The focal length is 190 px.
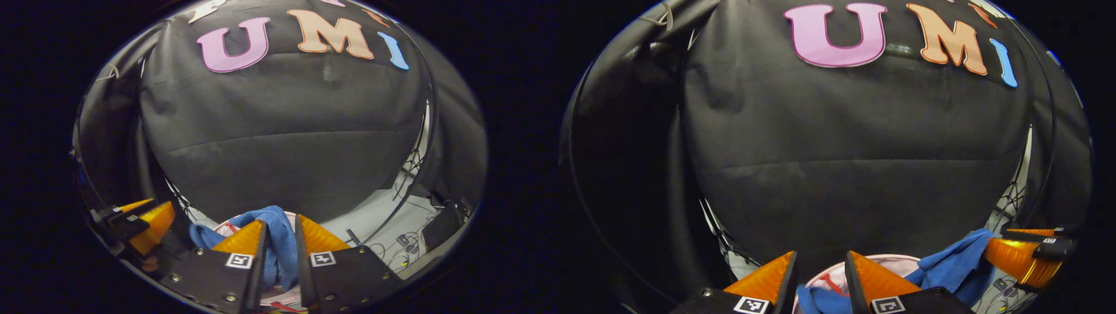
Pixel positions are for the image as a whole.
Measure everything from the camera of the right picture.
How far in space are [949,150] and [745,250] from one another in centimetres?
83.9

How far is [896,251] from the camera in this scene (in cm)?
62.0

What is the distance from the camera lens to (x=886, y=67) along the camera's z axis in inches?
16.99

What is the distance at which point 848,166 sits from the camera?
0.496 meters

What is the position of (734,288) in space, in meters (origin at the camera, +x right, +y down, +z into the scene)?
(-0.053, 0.079, 0.060)

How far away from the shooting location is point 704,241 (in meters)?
0.380

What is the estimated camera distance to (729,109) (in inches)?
16.50

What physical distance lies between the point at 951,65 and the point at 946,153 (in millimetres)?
328

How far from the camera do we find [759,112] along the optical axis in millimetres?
441

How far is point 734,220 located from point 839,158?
0.415 m

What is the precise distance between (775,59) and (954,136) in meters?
0.587

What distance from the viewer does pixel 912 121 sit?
47.6 centimetres

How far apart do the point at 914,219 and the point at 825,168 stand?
1.261 feet

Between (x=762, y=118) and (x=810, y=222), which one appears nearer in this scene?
(x=762, y=118)

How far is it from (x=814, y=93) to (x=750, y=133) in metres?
0.208

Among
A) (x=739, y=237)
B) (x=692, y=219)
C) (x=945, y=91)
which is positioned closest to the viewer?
(x=692, y=219)

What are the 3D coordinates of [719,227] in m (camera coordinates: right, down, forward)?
(-0.407, 0.272, 0.488)

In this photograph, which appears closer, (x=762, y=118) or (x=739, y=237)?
(x=762, y=118)

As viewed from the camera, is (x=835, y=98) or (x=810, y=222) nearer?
(x=835, y=98)

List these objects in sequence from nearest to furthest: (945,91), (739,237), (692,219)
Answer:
(692,219)
(945,91)
(739,237)

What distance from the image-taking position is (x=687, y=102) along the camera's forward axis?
1.219 feet

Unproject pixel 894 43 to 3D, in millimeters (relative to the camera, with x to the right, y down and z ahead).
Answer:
(169, -371, 408)

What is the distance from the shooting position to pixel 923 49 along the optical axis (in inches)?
15.81
